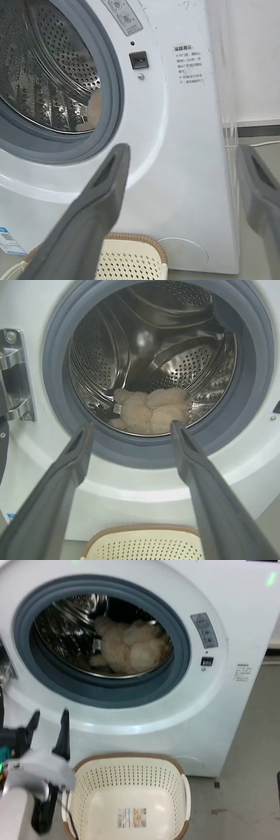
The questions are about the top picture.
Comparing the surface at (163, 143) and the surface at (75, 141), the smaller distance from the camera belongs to the surface at (163, 143).
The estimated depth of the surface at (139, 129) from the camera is 408mm.
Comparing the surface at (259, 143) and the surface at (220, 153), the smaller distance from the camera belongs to the surface at (220, 153).
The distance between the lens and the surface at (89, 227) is 75mm.
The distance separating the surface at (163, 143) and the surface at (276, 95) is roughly 613mm.
